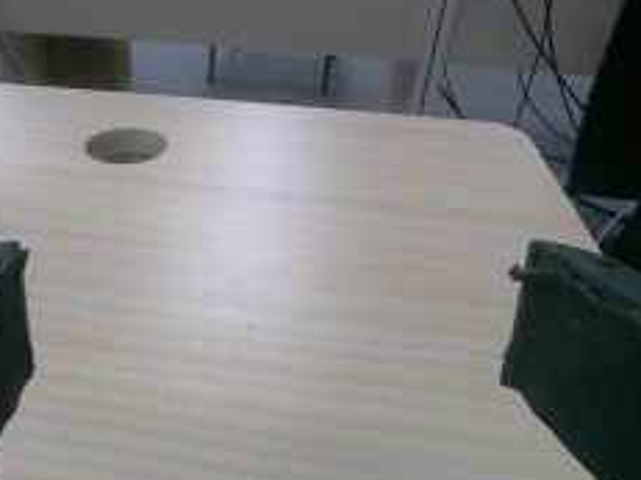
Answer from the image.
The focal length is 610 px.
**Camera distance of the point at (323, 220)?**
31 centimeters

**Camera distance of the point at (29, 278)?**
24 centimeters

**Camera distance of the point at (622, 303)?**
8 centimeters

